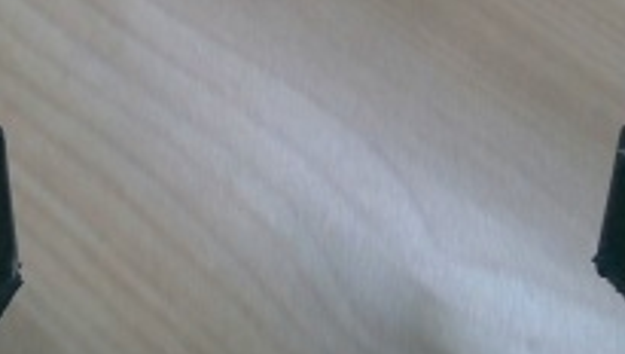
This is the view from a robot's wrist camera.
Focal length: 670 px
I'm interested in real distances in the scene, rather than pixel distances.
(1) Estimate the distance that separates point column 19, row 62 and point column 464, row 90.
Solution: Around 4.7 inches.
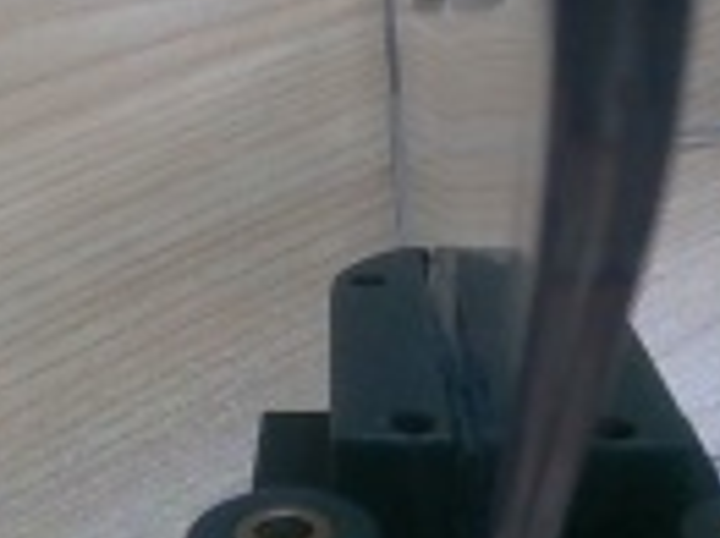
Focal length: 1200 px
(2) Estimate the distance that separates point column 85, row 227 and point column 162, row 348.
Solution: Around 1.0 inches.
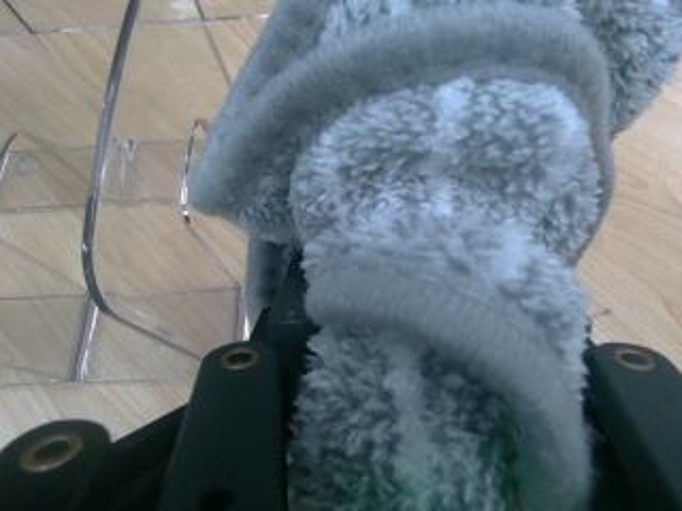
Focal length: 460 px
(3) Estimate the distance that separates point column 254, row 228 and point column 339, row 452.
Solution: Around 1.7 inches.
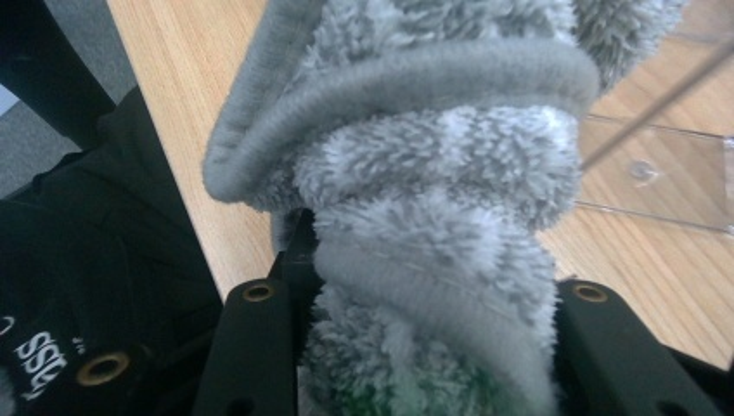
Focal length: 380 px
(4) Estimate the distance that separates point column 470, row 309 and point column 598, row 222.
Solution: Around 5.3 inches.
